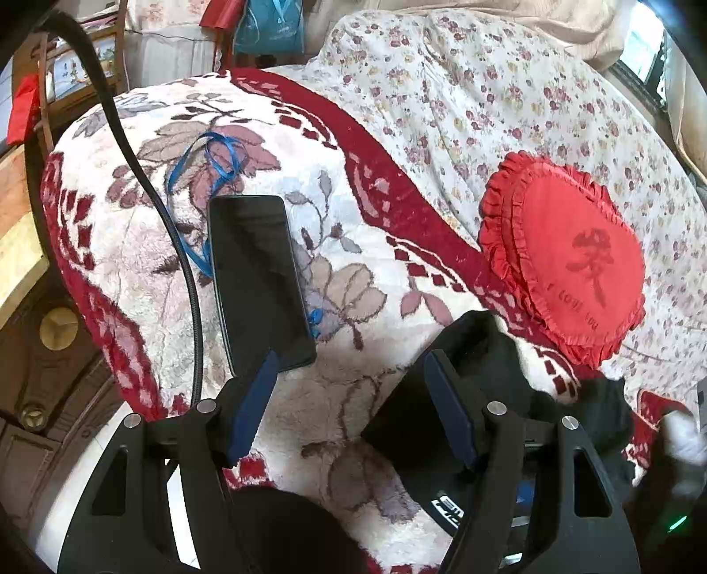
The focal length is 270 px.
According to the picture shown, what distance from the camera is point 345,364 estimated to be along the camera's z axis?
0.750ft

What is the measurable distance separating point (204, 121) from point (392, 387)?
13.54 inches

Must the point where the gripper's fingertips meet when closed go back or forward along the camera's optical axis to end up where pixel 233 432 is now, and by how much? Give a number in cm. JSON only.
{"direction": "back", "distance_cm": 6.5}

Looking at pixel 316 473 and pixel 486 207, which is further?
pixel 486 207

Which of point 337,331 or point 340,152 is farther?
point 340,152

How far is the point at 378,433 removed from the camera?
0.596 feet

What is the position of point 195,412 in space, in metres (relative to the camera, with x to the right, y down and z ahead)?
(-0.048, 0.038, 0.068)

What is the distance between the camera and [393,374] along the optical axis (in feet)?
0.758

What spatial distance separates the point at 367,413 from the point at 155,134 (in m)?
0.348

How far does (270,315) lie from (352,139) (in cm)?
29.1

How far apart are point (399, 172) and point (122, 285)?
397 millimetres

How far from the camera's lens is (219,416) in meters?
0.070

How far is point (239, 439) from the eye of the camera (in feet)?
0.226

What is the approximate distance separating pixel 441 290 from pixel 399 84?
18.34 inches

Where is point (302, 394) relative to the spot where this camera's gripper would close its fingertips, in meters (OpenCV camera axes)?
(-0.039, 0.051, 0.077)

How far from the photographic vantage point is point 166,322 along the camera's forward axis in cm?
18.6

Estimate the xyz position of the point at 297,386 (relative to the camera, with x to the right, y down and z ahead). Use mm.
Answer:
(-43, 80, 211)

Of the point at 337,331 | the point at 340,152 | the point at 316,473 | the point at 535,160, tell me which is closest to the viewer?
the point at 316,473

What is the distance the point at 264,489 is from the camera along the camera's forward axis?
0.170 metres

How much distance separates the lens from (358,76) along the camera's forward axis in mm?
503

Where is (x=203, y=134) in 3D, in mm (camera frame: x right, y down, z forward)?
(-156, -164, 223)

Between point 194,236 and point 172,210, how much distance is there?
0.033 metres

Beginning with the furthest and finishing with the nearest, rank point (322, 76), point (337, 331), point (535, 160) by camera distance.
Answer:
point (322, 76), point (535, 160), point (337, 331)

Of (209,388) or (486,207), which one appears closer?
(209,388)

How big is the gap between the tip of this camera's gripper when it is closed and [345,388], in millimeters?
99

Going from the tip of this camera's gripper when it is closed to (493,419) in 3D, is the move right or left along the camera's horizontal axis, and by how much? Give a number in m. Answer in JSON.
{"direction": "right", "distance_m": 0.044}

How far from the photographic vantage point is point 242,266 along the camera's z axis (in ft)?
0.702
